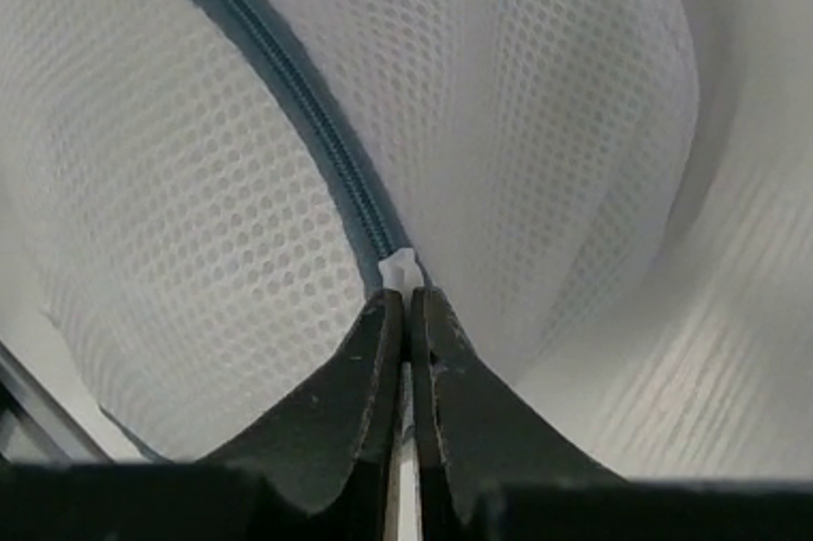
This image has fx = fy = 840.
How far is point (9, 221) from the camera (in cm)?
43.8
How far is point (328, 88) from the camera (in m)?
0.15
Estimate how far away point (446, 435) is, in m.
0.09
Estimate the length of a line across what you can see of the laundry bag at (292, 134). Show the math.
Physical size ≈ 18.3 cm
Opposite edges: (13, 202), (689, 40)
Size in pixels = √((689 − 13)² + (202 − 40)²) = 695 px
